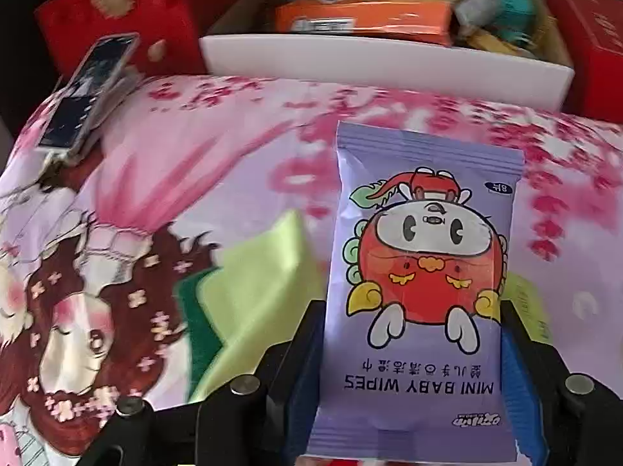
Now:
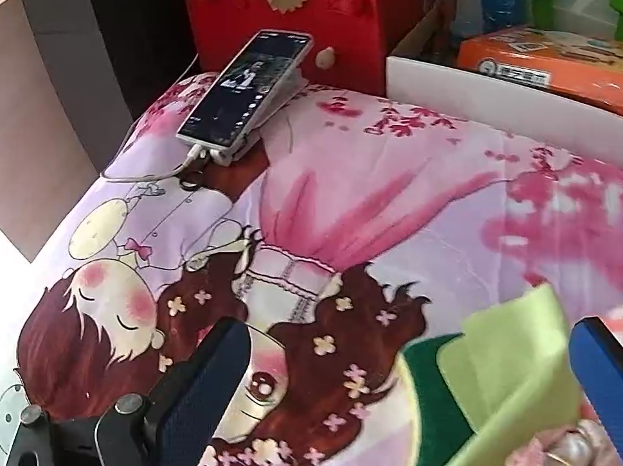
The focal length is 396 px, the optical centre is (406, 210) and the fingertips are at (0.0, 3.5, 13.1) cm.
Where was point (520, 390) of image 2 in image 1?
[260, 305]
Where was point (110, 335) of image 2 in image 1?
out of view
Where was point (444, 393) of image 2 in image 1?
[204, 320]
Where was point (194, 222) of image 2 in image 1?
[48, 218]
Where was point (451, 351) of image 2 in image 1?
[209, 283]
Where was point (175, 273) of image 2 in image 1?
[36, 263]
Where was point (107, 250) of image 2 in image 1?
out of view
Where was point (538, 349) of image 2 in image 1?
[281, 269]
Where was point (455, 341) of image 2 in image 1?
[213, 274]
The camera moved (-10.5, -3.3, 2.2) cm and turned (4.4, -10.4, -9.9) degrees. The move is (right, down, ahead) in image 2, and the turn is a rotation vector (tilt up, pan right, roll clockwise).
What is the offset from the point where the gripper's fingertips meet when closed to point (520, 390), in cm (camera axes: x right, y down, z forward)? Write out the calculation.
Same point in image 1: (260, 305)
Lens distortion: too large to triangulate
Depth ≈ 17.1 cm
Right of the camera ≈ 5.4 cm
Down from the camera ≈ 8.7 cm
From the fingertips = (right, down, depth) - fingertips = (5.4, 8.7, 17.1) - (0.0, 3.5, 13.1) = (5.4, 5.2, 4.0) cm
If I closed now, would that point be between the fingertips? no
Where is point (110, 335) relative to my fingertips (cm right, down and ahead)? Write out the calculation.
Same point in image 1: out of view, so can't triangulate
Depth ≈ 21.0 cm
Right of the camera ≈ -20.8 cm
Down from the camera ≈ 8.8 cm
From the fingertips = (right, down, depth) - fingertips = (-20.8, 8.8, 21.0) - (0.0, 3.5, 13.1) = (-20.8, 5.3, 7.9) cm
If I closed now, would that point be between the fingertips? no
